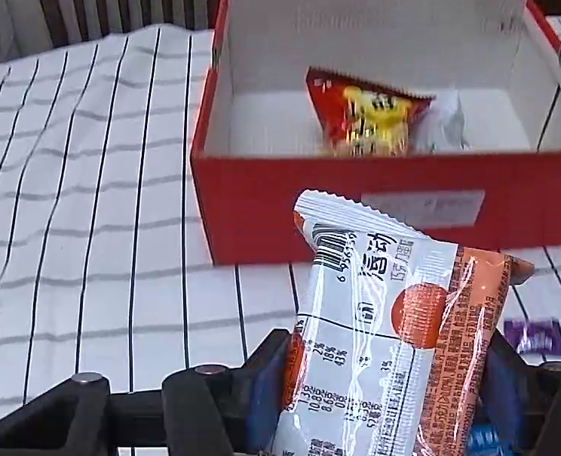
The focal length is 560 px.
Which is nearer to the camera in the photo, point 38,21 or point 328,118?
point 328,118

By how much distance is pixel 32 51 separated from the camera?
48.77 inches

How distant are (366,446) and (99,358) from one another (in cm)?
27.3

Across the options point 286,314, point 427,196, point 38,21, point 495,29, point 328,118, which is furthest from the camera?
point 38,21

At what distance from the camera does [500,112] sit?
50.3 centimetres

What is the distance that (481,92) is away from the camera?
52.2 cm

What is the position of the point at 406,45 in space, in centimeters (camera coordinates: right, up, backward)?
(11.2, 16.7, -49.0)

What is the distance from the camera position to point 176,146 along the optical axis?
19.31 inches

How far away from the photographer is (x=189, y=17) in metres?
1.17

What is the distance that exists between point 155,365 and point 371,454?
0.25 m

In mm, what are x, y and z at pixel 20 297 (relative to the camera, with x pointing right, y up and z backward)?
(-196, -52, -390)

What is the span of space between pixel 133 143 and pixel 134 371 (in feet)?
0.73

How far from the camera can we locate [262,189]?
1.106 feet

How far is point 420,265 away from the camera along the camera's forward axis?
139mm

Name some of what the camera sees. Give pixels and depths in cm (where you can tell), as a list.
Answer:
- white packet [447, 123]: 42.9 cm
- red box [406, 195]: 34.1 cm
- blue packet [488, 448]
- small purple wrapper [534, 336]: 34.2 cm
- white-and-orange snack packet [390, 361]: 13.2 cm
- red-and-yellow triangular snack bag [368, 115]: 41.1 cm

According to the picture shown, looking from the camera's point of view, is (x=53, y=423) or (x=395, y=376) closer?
(x=53, y=423)

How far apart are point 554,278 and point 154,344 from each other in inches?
11.27

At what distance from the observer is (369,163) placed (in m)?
0.32
